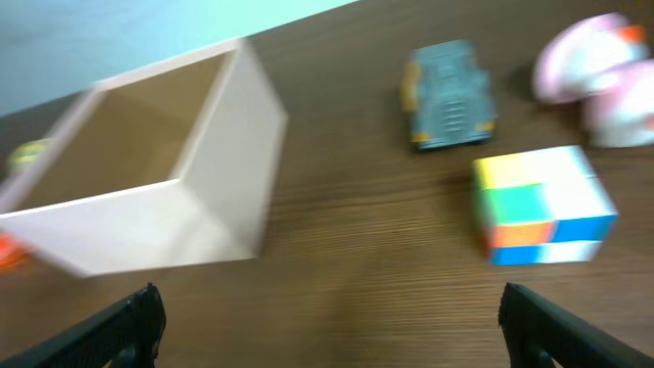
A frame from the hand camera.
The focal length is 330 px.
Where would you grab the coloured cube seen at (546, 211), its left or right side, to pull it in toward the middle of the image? Left
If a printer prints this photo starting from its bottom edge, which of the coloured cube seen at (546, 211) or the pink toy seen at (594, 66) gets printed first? The coloured cube
